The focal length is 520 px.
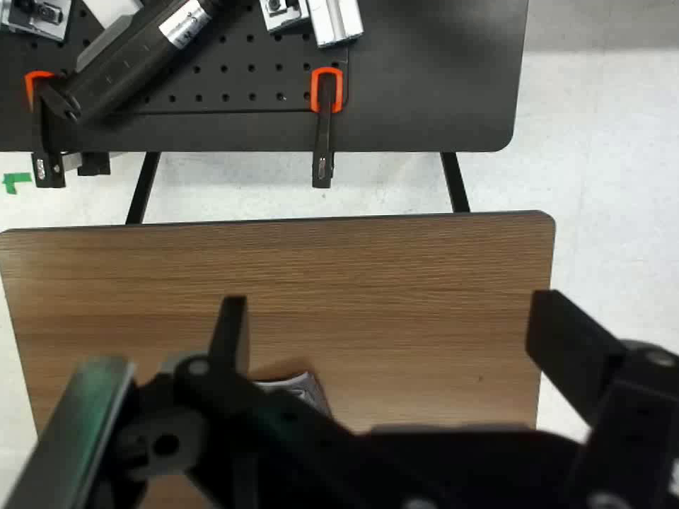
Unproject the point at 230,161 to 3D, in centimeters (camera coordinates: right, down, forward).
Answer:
(-26.3, -22.5, 123.9)

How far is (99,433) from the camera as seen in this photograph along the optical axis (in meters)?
0.089

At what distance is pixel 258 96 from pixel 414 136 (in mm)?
160

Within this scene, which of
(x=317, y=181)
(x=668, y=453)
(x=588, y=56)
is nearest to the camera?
(x=668, y=453)

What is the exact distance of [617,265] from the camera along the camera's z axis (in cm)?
128.4

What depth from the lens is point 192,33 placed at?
0.467 meters

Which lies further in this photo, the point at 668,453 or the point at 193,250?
the point at 193,250

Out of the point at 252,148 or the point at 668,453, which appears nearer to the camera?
the point at 668,453

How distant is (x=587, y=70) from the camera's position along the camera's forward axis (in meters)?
1.159

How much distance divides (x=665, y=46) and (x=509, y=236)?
876 millimetres

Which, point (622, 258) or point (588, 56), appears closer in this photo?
point (588, 56)

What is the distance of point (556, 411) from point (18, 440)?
150.4 cm

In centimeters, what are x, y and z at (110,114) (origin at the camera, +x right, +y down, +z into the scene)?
(-23.4, -14.3, 51.7)

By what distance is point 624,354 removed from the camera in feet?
0.417

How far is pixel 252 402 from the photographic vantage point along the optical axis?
0.094 metres

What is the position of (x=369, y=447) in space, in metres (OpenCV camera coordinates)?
(0.005, 0.030, 0.082)

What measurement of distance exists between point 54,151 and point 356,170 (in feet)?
2.661

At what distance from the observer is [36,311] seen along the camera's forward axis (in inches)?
23.73

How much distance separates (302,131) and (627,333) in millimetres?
1148

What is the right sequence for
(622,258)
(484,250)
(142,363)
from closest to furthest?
(484,250) < (142,363) < (622,258)

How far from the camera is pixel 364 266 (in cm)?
57.7

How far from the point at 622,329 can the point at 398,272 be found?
996 millimetres

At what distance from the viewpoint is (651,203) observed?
4.071 feet
